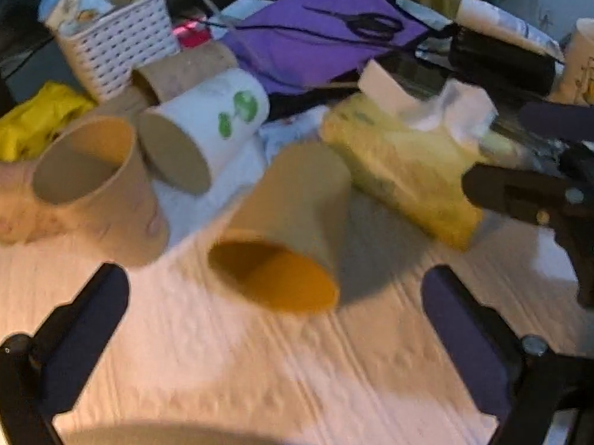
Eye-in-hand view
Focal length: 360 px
Counting pixel rows from the top of the image, which of the yellow tissue pack at (413, 171) or the tan paper cup at (256, 256) has the higher row index?
the tan paper cup

If the robot must leave behind whichever item appears nearer the top of the photo, which of the yellow tissue pack at (413, 171) or the tan paper cup at (256, 256) does it take?
the tan paper cup

If the yellow tissue pack at (413, 171) had been mistakenly moved to exactly where the tan paper cup at (256, 256) is, which way would it need to go back in the image, left or right?
right

Facing the same way as the lens, would the white basket at (135, 36) be off to your left or right?
left

A crop window is centered on the yellow tissue pack at (413, 171). To re-center it on the tan paper cup at (256, 256), which way should it slide, left or right?
left

